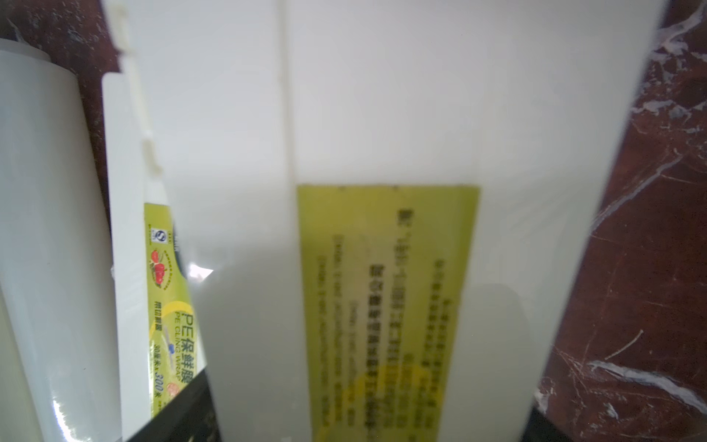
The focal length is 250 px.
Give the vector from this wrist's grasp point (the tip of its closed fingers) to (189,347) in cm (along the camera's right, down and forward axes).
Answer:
(-9.3, 2.0, 4.9)

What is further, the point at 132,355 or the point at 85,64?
the point at 85,64

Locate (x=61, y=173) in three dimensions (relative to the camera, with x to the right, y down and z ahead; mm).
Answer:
(-225, -32, 195)

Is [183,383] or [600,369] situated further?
[600,369]

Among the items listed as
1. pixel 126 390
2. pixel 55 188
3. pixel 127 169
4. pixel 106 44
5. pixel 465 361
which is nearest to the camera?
pixel 465 361

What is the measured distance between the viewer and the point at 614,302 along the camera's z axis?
196mm

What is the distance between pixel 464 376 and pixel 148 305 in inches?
6.60

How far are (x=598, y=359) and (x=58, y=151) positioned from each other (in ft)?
1.512

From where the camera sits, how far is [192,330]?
143mm

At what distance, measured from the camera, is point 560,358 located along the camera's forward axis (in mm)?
208

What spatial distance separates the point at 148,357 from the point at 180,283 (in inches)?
2.05

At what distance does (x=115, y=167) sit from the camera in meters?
0.134

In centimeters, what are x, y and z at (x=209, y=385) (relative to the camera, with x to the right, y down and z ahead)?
(-3.4, 3.8, 6.0)

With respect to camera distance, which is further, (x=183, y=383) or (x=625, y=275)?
(x=625, y=275)

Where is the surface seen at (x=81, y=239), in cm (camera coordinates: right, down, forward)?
(-22.0, 1.7, 20.4)

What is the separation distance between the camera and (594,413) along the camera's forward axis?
21.0cm

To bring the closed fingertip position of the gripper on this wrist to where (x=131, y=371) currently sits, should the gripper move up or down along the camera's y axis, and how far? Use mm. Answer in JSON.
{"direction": "down", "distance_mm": 38}

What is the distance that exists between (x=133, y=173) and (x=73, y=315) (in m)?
0.161

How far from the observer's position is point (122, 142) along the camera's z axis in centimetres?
13.1

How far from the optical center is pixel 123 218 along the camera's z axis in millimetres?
138

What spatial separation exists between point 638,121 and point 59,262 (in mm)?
447

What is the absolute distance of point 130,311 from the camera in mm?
146

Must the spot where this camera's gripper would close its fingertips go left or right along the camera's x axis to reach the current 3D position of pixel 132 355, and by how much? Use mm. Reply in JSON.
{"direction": "left", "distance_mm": 131}

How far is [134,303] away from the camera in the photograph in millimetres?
145

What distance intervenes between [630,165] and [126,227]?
1.107ft

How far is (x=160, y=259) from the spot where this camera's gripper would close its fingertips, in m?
0.118

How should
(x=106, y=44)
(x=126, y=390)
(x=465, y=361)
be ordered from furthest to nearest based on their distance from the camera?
(x=106, y=44), (x=126, y=390), (x=465, y=361)
